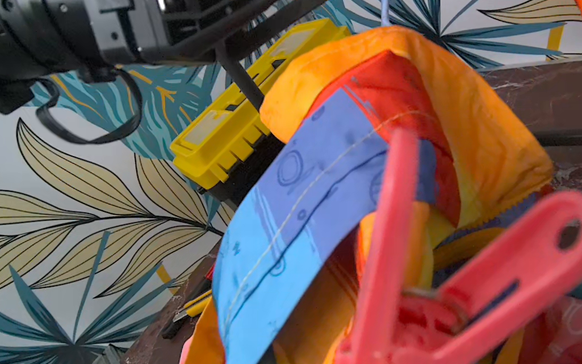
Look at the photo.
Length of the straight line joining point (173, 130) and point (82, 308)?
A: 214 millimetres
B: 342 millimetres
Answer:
B
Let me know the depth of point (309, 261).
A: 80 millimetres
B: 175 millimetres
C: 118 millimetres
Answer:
C
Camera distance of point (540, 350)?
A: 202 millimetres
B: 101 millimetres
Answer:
A
